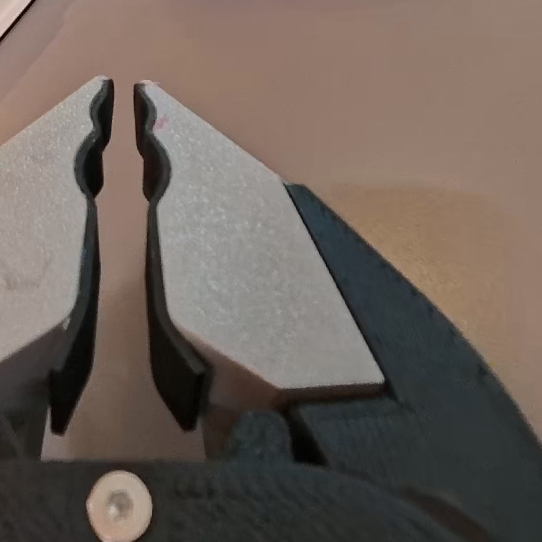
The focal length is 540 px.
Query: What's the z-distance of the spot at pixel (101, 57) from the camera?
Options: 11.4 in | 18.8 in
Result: 11.4 in
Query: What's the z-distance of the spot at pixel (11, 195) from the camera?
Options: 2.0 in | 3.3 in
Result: 3.3 in
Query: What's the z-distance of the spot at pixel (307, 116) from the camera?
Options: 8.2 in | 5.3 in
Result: 8.2 in
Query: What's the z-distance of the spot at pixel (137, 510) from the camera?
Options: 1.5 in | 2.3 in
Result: 2.3 in
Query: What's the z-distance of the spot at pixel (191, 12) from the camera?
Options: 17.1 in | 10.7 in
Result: 10.7 in
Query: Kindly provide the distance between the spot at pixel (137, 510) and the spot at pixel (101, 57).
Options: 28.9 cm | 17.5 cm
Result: 28.9 cm
